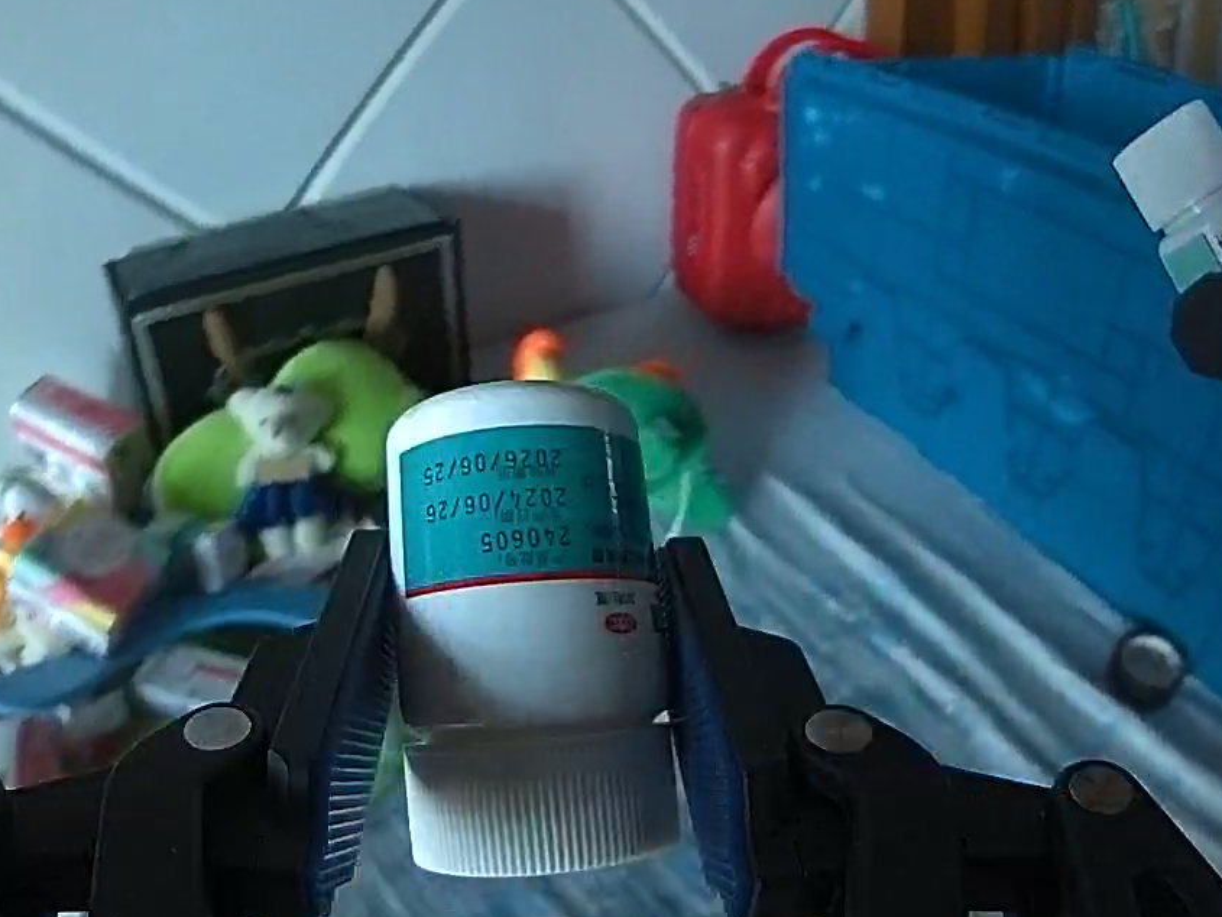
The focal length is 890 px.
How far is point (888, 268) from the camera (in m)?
0.620
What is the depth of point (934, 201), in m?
0.560
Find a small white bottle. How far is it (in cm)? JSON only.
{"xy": [1218, 223], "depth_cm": 12.8}
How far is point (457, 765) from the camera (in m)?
0.096
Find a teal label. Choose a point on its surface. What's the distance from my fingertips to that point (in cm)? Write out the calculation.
Where the fingertips would meet: pixel (530, 559), depth ≈ 13.1 cm
Teal label: pixel (535, 498), depth ≈ 10.5 cm
Forward = object depth − fingertip depth = 10.5 − 13.1 = -2.6 cm
Right of the fingertips ≈ 0.1 cm
Down from the fingertips ≈ -1.4 cm
Total distance = √(forward² + right² + down²) = √((-2.6)² + 0.1² + (-1.4)²) = 3.0 cm
